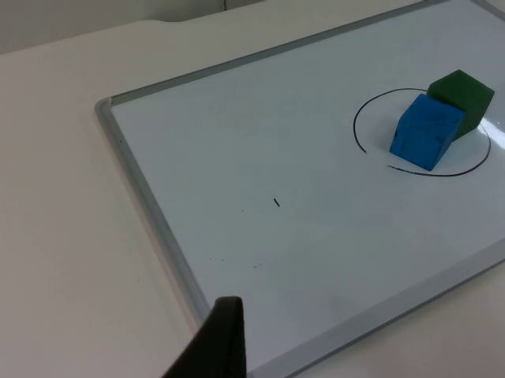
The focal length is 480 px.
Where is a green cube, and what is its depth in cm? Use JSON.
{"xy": [456, 90], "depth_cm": 51.3}
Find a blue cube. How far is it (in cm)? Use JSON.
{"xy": [428, 126], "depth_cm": 48.2}
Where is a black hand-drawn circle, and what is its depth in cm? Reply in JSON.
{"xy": [400, 169], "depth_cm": 51.3}
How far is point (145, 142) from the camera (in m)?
0.55
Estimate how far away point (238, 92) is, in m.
0.60
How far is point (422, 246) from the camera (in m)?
0.45
